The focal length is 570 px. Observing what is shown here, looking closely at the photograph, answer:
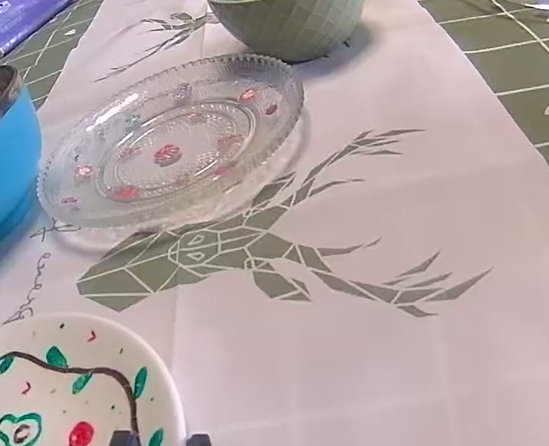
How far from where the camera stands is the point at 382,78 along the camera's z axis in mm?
305

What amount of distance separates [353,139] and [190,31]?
23.8cm

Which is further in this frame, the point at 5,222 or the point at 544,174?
the point at 5,222

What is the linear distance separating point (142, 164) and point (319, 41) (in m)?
0.12

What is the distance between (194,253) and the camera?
0.771ft

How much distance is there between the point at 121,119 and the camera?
0.35 metres

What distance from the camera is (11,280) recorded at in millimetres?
264

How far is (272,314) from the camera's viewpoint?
0.655ft

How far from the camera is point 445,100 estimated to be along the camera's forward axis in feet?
0.90

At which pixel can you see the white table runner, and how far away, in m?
[362, 347], 0.179 m

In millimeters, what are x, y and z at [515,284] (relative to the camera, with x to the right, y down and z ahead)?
(81, 18, 181)

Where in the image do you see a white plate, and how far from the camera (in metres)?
(31,409), 0.176 metres

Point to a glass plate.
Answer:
[171, 140]

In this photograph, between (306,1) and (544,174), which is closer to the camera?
(544,174)

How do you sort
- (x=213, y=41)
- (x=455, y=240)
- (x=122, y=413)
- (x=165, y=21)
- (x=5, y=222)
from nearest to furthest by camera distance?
(x=122, y=413)
(x=455, y=240)
(x=5, y=222)
(x=213, y=41)
(x=165, y=21)

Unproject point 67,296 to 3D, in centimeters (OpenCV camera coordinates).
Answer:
(-9.0, 3.1, 23.9)

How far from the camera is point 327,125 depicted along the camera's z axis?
28.3cm

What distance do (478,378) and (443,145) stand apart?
4.61 inches

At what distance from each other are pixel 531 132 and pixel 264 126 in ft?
0.44

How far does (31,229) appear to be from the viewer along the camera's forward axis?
295 mm
